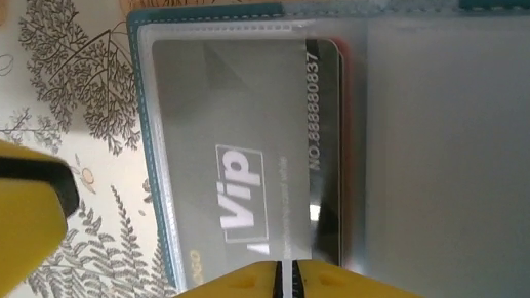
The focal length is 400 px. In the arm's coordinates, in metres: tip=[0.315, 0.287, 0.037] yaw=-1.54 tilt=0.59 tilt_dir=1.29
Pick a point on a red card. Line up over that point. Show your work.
Red card: pixel (348, 147)
Going straight down, the gripper lands at: (310, 254)
Gap right in the image ≈ 0.010 m
Gap up in the image ≈ 0.031 m
Image right, in the arm's axes = (cos(yaw), sin(yaw)) = (cos(-1.54), sin(-1.54)) = (0.031, -1.000)
Image up, in the arm's axes = (-sin(yaw), cos(yaw)) = (1.000, 0.031)
Move = gap right × image right + gap up × image up = 0.010 × (0.031, -1.000) + 0.031 × (1.000, 0.031) = (0.031, -0.009) m
Goal = tip + move = (0.315, 0.287) + (0.031, -0.009) = (0.346, 0.278) m
Distance to move = √(0.031² + (-0.009)²) = 0.032 m
Already lined up (within 0.02 m)? 0.032 ≥ 0.02, so no
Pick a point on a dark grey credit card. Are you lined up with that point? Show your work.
Dark grey credit card: pixel (239, 157)
Going straight down, the gripper lands at: (310, 254)
Gap right in the image ≈ -0.020 m
Gap up in the image ≈ 0.024 m
Image right, in the arm's axes = (cos(yaw), sin(yaw)) = (cos(-1.54), sin(-1.54)) = (0.031, -1.000)
Image up, in the arm's axes = (-sin(yaw), cos(yaw)) = (1.000, 0.031)
Move = gap right × image right + gap up × image up = -0.020 × (0.031, -1.000) + 0.024 × (1.000, 0.031) = (0.023, 0.021) m
Goal = tip + move = (0.315, 0.287) + (0.023, 0.021) = (0.338, 0.308) m
Distance to move = √(0.023² + 0.021²) = 0.031 m
Lined up (within 0.02 m)? 0.031 ≥ 0.02, so no
